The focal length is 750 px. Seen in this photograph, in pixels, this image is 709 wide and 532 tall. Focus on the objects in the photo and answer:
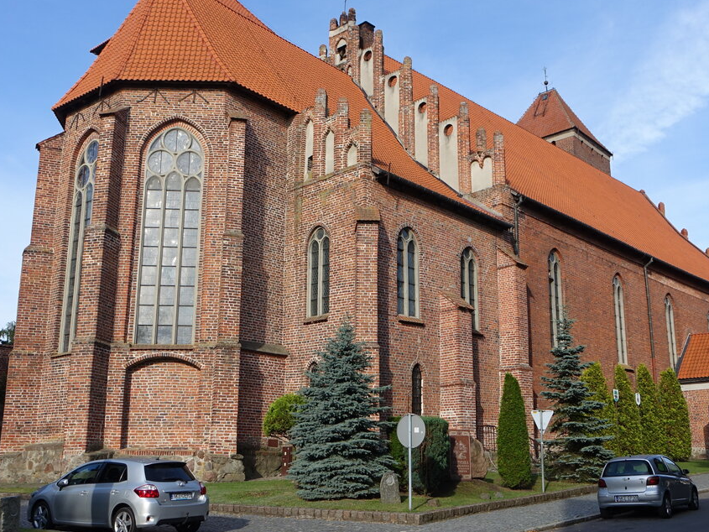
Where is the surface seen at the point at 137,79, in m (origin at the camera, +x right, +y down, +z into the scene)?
(-6.15, -5.29, 21.70)

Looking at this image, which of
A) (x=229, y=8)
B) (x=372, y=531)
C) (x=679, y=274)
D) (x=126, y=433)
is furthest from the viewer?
(x=679, y=274)

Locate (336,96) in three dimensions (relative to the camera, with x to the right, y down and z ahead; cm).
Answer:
(-60, -595, 2650)

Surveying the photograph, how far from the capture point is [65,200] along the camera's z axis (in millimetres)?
22719

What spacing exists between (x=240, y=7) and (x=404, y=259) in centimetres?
1336

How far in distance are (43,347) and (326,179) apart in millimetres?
9443

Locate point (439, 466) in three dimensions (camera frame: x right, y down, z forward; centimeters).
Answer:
(194, 456, 1694)

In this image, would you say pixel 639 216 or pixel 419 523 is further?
pixel 639 216

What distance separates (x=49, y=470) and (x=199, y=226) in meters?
7.50

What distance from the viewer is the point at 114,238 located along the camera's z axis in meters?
20.6

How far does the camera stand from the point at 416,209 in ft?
75.2

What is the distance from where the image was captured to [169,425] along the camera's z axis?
19.9m

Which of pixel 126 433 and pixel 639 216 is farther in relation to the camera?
pixel 639 216

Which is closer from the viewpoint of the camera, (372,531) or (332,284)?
(372,531)

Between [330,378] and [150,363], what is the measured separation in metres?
5.85

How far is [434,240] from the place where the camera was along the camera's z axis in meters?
23.3

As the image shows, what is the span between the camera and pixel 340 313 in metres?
20.5

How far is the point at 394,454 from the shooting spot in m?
16.8

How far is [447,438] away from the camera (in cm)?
1747

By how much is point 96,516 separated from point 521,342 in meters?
15.5

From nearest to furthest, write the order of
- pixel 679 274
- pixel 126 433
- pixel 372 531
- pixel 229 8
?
1. pixel 372 531
2. pixel 126 433
3. pixel 229 8
4. pixel 679 274

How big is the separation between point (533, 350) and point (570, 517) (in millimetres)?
11418

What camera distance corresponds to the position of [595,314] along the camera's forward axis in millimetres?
30305
